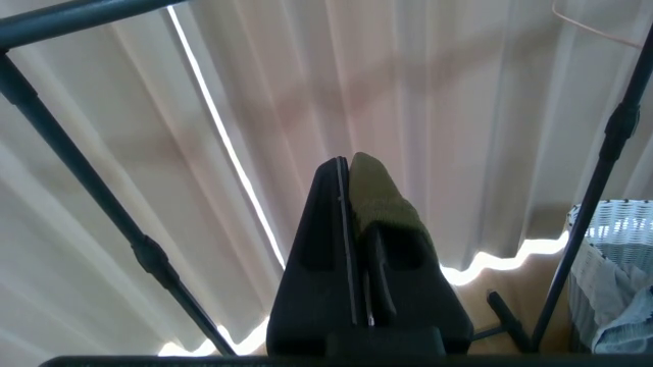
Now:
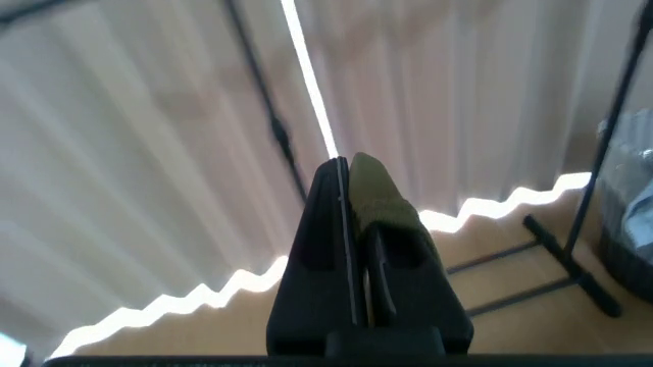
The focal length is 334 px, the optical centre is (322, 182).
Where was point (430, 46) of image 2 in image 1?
[372, 117]
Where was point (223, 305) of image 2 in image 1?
out of view
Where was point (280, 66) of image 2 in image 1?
[191, 138]
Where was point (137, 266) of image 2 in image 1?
[38, 344]
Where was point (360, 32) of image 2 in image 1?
[288, 102]
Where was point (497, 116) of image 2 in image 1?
[454, 187]
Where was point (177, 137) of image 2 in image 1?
[70, 212]
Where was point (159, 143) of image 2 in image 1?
[49, 218]
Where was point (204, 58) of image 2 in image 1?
[92, 130]
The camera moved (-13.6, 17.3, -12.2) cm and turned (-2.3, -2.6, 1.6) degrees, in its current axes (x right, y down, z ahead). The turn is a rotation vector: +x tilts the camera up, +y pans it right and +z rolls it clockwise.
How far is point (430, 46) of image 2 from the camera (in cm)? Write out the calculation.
Same point in image 1: (372, 117)
Lens distortion: small
Without the rotation = (372, 117) rotated by (2.3, 2.6, -1.6) degrees = (386, 101)
Parallax in y = 101 - 46 = 55 px
Pixels from centre = 101 - 182 = -81 px
Depth = (focal length × move down - pixels from centre × move ahead) / parallax = (334 × 17.3 - (-81) × (-12.2)) / 55 = (5778.2 - 988.2) / 55 = 4790 / 55 = 87.1 cm
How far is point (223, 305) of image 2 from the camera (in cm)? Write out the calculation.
Same point in image 1: out of view, so can't triangulate
Depth by eye ≈ 132.5 cm
